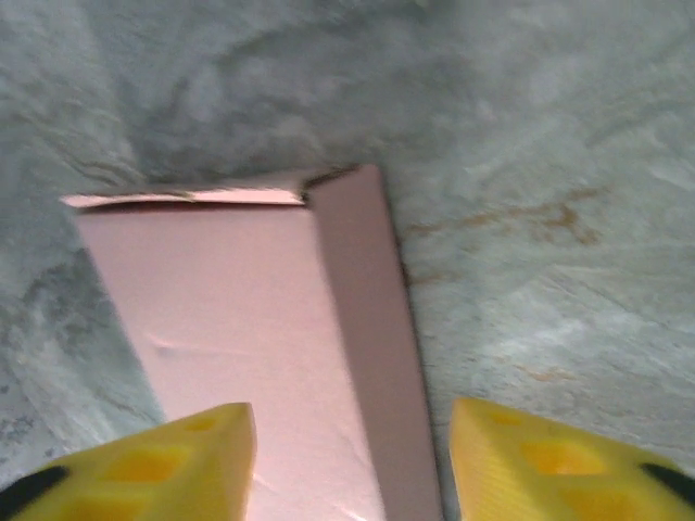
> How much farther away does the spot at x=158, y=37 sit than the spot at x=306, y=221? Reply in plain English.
The spot at x=158, y=37 is farther from the camera than the spot at x=306, y=221 by 2.0 in.
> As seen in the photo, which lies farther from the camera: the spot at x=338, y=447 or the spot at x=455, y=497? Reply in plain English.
When the spot at x=338, y=447 and the spot at x=455, y=497 are compared by camera distance, the farther is the spot at x=455, y=497.
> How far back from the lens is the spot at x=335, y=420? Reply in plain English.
Looking through the camera, the spot at x=335, y=420 is about 5.4 in away.
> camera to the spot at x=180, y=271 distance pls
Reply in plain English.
The spot at x=180, y=271 lies at roughly 5.9 in from the camera.
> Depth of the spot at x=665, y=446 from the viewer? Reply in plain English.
The estimated depth of the spot at x=665, y=446 from the camera is 4.4 in.
